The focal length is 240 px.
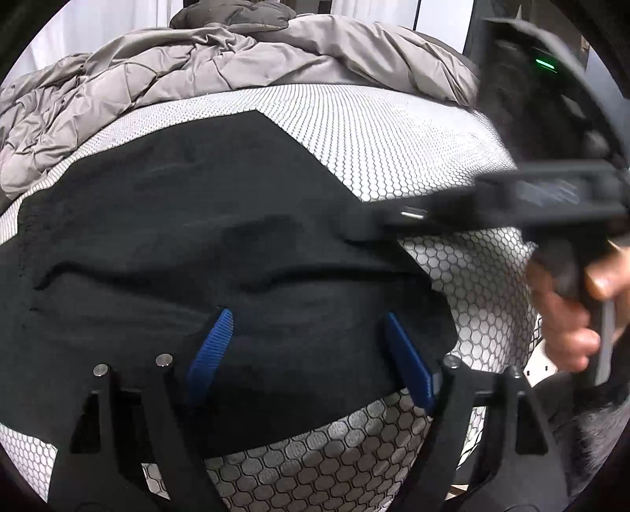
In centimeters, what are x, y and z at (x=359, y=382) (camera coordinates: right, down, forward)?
(2.7, 6.9, 11.1)

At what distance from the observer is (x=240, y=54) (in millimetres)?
451

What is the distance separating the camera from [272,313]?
130mm

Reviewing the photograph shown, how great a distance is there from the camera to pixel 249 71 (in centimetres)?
46.7

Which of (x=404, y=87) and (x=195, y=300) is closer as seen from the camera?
(x=195, y=300)

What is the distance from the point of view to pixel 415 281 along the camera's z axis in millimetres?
149

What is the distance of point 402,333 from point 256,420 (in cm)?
8.1

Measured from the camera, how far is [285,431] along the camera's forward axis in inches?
3.71

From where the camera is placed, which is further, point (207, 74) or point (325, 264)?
point (207, 74)

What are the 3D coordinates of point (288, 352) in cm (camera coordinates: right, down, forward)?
(-1.0, 5.3, 11.7)

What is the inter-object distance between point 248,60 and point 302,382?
0.651 m

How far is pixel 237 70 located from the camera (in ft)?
1.512

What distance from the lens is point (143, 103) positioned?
0.423 meters

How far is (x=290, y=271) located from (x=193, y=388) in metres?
0.092

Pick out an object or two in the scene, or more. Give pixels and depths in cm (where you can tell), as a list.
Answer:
- mattress [374, 130]
- pants [197, 236]
- bunched duvet [176, 79]: 42.4 cm

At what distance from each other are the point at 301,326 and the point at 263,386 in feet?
0.125

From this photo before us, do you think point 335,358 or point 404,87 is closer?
point 335,358

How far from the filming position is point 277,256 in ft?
0.504
